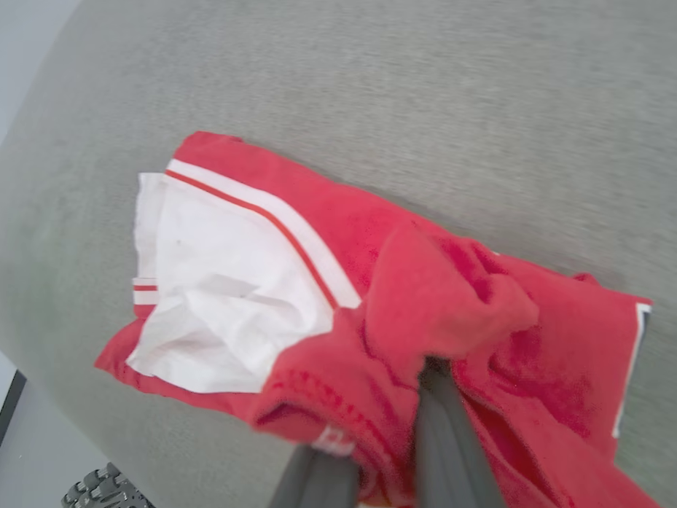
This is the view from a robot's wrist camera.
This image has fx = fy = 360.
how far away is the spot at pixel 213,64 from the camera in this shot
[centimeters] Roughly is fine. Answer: 31 cm
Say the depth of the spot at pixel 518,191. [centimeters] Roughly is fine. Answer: 17 cm
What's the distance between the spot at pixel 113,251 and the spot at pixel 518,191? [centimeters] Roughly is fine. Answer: 30 cm
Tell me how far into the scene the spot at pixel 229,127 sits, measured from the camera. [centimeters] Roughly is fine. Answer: 27 cm
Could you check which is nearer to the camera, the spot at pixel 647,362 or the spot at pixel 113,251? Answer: the spot at pixel 647,362
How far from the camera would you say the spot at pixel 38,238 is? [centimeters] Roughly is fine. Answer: 38 cm
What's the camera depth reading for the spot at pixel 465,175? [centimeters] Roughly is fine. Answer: 19 cm
